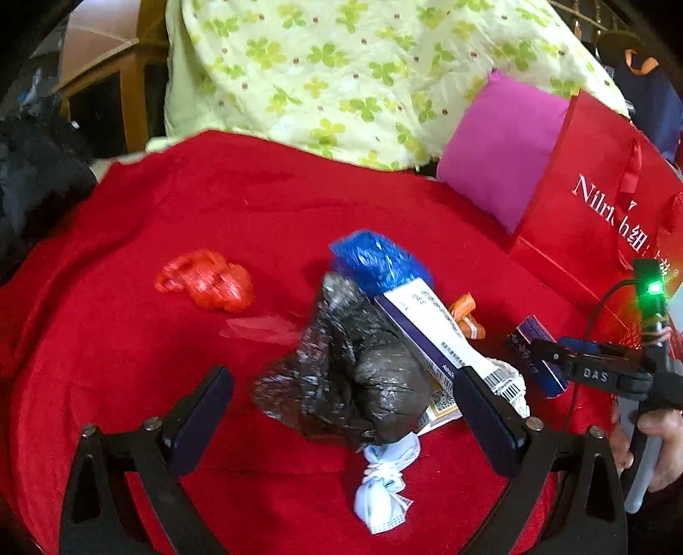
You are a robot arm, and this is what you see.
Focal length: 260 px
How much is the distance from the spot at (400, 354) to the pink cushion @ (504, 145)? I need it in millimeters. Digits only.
523
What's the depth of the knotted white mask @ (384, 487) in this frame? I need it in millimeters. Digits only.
127
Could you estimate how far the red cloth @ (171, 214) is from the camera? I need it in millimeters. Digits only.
355
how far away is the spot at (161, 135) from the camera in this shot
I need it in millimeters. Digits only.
643
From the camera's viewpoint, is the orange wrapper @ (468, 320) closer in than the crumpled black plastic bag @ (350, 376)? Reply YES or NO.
NO
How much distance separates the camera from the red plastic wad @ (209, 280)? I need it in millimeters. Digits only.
219
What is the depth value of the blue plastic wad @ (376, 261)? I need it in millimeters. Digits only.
199
